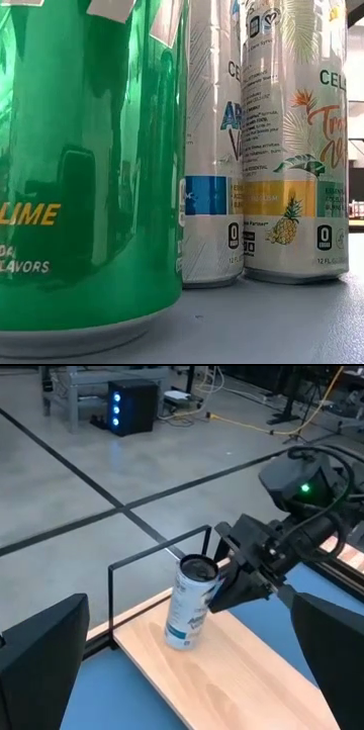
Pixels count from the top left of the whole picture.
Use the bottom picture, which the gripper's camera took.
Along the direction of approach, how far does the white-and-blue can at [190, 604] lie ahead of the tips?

Approximately 0.317 m

